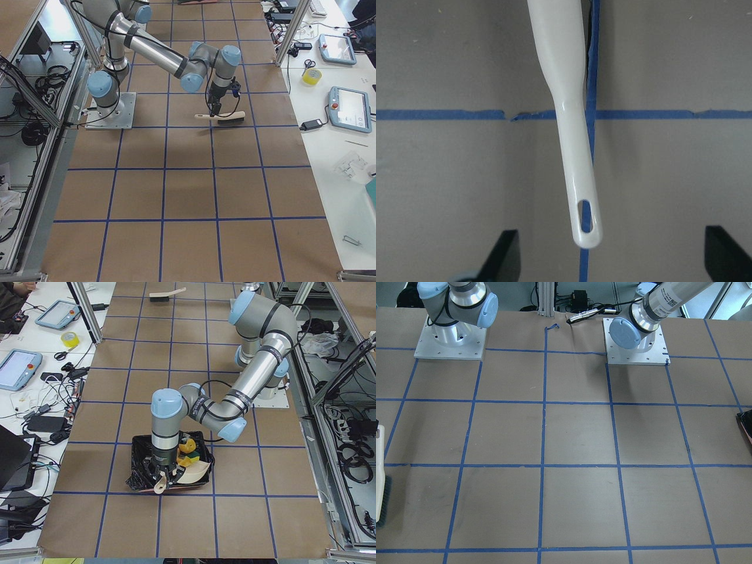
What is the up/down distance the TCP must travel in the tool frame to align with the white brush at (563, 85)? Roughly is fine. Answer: 0.08 m up
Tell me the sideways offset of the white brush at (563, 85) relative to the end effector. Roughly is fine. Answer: 0.03 m left
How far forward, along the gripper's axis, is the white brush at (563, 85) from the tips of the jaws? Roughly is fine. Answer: 0.08 m
